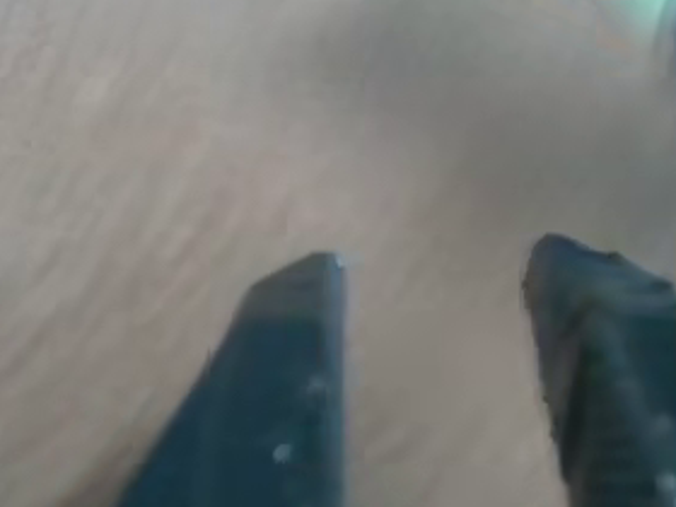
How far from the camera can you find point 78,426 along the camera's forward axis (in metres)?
0.16

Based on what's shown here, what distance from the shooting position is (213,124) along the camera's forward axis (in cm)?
23.1

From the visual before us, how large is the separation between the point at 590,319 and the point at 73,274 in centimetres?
12.0

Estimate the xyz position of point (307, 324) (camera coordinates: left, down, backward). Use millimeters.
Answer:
(2, 6, -77)

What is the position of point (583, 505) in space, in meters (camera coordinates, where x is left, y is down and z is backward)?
(-0.021, 0.022, -0.082)

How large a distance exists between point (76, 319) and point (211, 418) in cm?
10.7

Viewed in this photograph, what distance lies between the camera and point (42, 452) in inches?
5.90

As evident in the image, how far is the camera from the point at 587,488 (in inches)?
3.13

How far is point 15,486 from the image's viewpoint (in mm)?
144

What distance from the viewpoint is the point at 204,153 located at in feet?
0.73

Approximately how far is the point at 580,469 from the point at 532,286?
2.3cm

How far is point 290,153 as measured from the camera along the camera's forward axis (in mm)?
236

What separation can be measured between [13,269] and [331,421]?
0.386 ft

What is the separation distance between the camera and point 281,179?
22.7cm

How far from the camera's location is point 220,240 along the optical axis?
0.20 metres

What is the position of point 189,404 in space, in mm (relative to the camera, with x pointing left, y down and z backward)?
(11, 12, -75)
